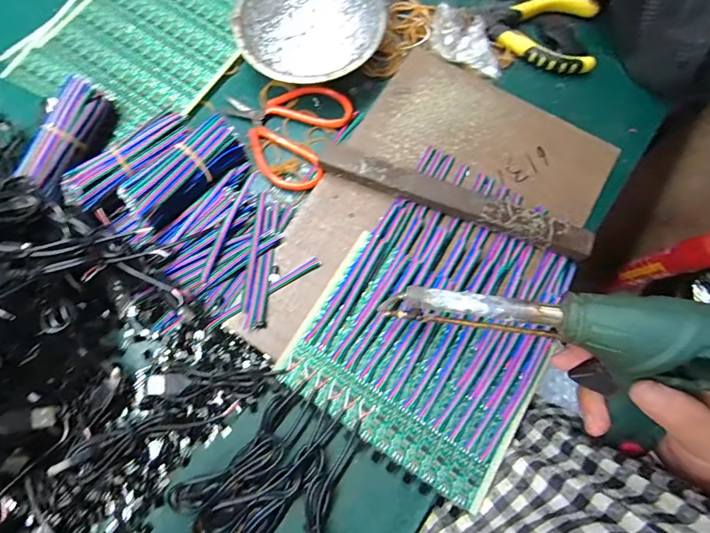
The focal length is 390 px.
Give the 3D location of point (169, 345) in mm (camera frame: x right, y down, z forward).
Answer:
(-141, 59, 290)

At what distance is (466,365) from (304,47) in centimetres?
31.1

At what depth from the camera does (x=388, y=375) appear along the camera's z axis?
11.52 inches

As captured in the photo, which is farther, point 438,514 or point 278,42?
point 278,42

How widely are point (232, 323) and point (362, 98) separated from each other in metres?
0.227

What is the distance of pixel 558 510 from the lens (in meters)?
0.243

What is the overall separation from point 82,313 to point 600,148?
0.442 metres

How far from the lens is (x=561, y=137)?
34.6 cm

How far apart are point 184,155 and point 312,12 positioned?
7.70 inches

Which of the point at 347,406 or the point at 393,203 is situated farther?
the point at 393,203

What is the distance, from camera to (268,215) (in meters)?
0.311

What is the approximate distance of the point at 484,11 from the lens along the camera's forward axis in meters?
0.375

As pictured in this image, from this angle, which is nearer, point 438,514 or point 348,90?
point 438,514

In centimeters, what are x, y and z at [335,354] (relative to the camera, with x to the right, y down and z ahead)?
(-1.6, 6.4, 29.3)

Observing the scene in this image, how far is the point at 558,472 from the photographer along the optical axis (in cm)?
26.0

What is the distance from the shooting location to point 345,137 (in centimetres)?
33.9

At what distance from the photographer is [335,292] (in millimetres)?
303

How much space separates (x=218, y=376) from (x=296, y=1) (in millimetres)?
340

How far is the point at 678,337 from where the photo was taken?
0.676 ft

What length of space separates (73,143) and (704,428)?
452mm

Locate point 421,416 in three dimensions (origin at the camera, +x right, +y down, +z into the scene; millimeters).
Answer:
(46, 105, 288)
